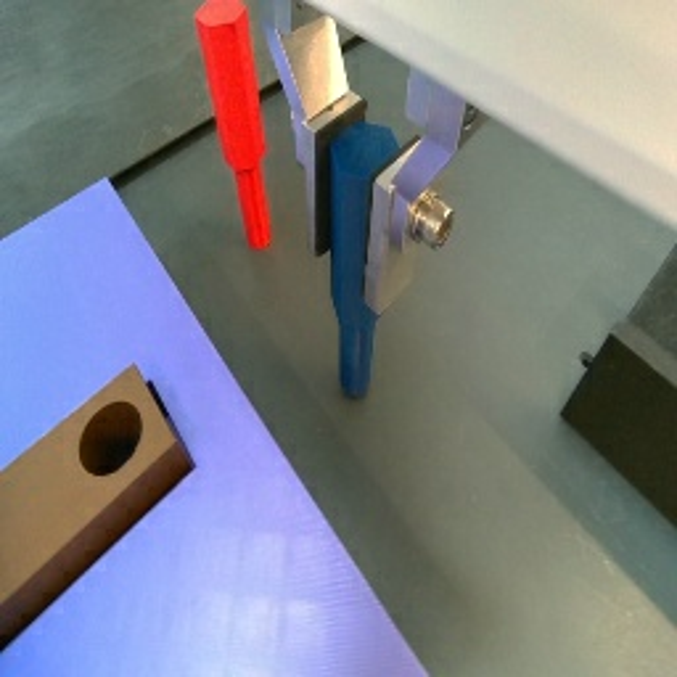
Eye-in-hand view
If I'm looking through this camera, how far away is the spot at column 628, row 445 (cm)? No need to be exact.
About 17 centimeters
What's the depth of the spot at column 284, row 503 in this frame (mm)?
About 126 millimeters
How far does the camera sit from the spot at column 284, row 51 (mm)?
About 117 millimeters
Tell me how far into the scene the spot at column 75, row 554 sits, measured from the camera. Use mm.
About 117 millimeters
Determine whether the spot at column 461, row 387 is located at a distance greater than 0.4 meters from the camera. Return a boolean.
False
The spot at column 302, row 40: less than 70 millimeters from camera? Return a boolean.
False
